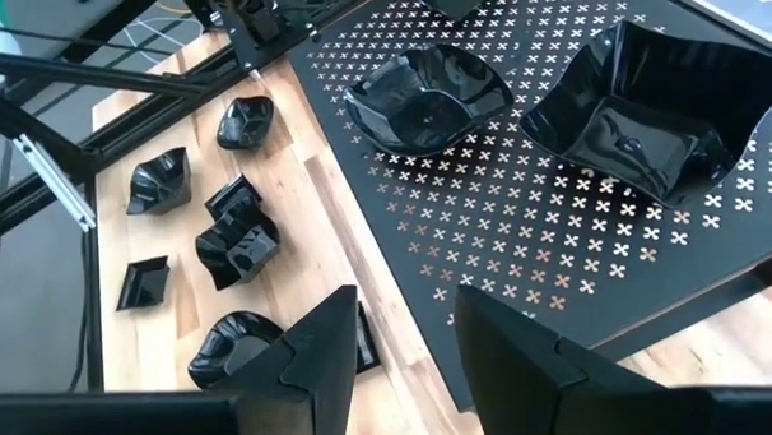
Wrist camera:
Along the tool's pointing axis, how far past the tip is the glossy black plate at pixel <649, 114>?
13.4 cm

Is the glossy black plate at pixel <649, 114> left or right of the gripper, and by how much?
13.9 cm to the right

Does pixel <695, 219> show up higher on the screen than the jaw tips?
yes

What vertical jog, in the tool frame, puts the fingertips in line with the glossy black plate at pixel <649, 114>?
3.6 cm up

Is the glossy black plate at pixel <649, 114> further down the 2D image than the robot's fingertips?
no

